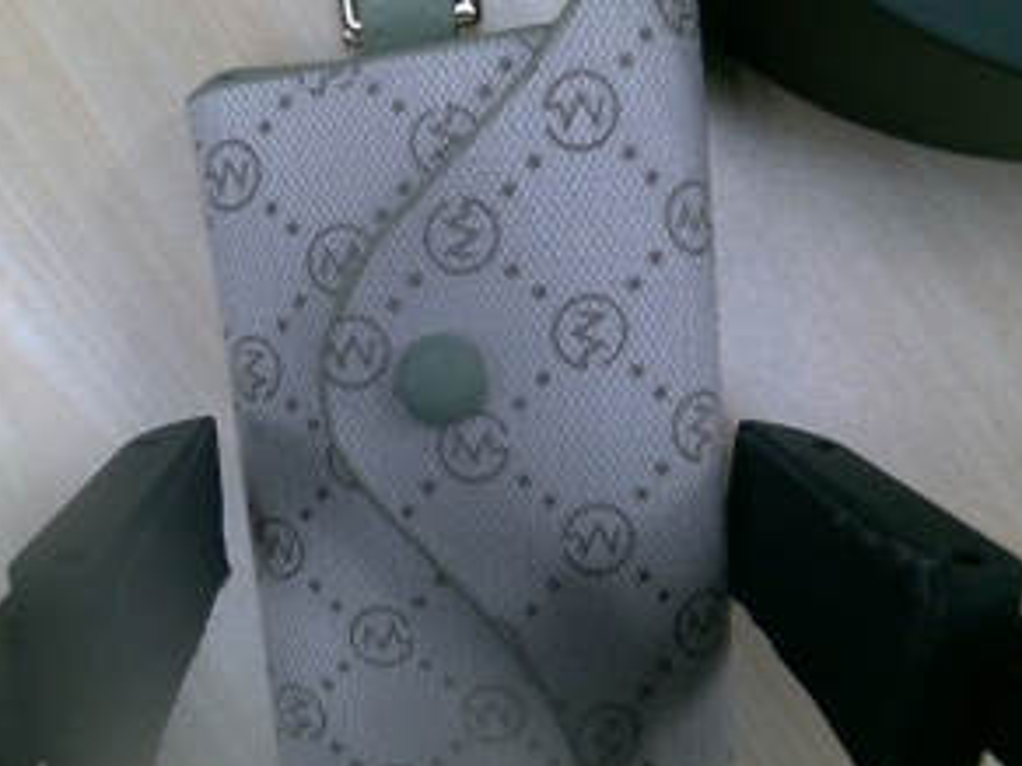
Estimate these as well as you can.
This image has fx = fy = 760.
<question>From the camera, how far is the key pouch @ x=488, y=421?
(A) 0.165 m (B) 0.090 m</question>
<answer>B</answer>
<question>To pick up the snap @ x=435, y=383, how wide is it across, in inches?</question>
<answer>0.4 in</answer>
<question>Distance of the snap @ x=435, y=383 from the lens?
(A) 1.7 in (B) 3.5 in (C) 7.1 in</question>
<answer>B</answer>
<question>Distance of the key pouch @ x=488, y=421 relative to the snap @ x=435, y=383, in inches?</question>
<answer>0.3 in</answer>
